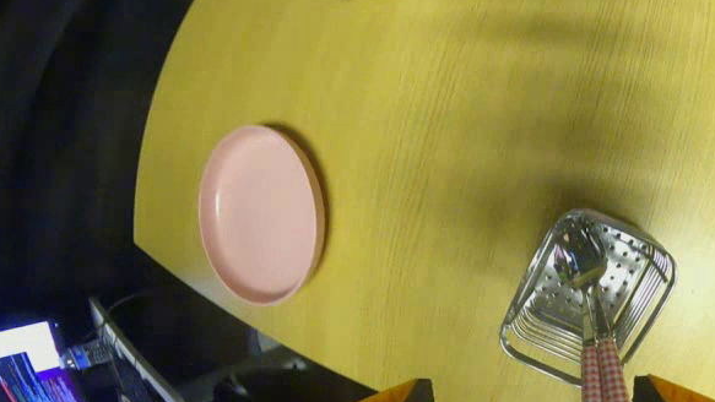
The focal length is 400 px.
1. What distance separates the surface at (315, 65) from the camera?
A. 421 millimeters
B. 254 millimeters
A
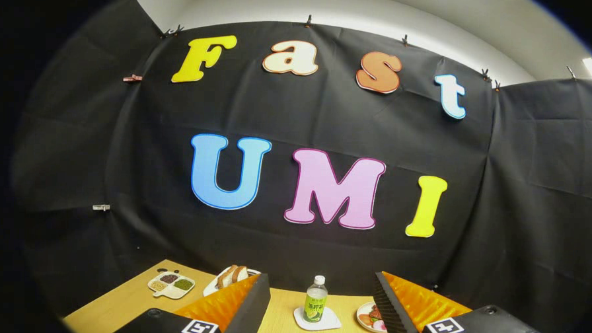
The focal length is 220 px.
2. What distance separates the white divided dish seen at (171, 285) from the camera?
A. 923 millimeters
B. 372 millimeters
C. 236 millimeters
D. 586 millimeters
D
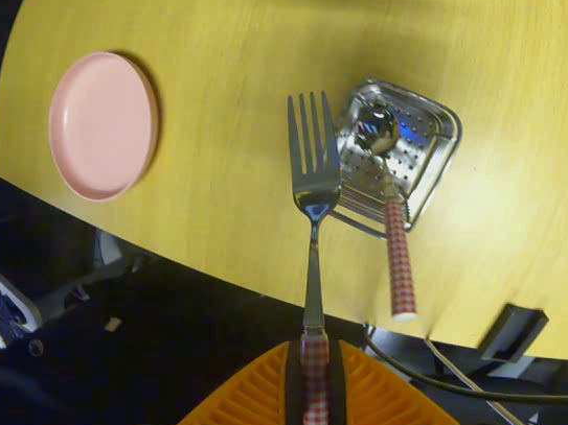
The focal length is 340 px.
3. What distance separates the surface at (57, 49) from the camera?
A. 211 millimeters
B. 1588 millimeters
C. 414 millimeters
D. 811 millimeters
C
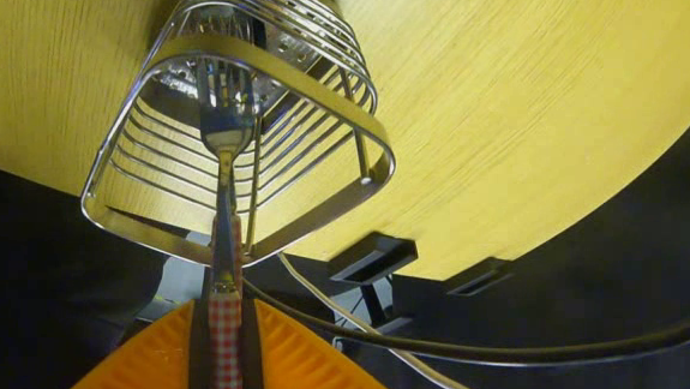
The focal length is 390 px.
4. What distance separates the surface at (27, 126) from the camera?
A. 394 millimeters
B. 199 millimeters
B
